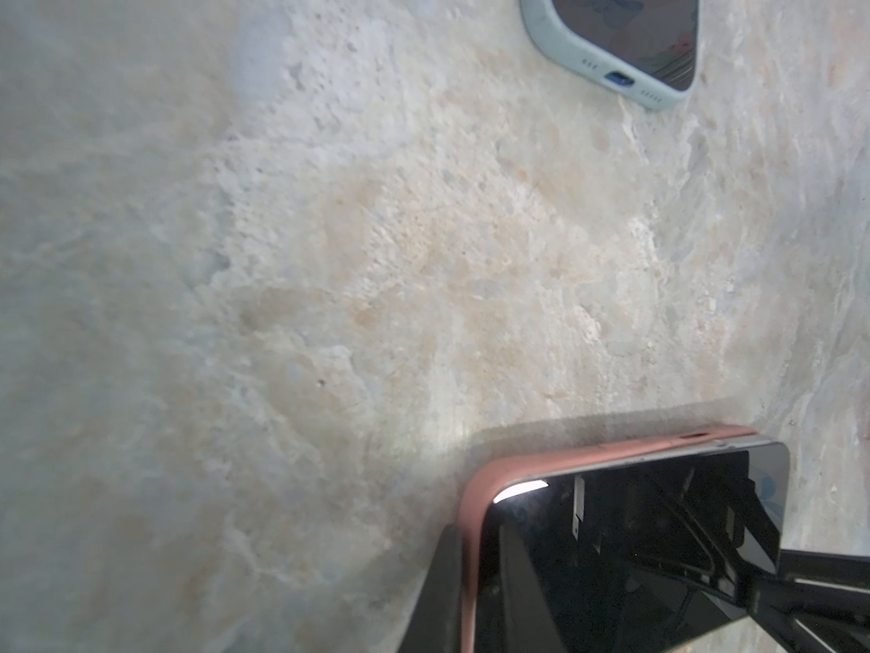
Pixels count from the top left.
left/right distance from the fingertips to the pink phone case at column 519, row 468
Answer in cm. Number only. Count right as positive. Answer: +1.2
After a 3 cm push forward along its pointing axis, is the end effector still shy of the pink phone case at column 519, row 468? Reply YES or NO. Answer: NO
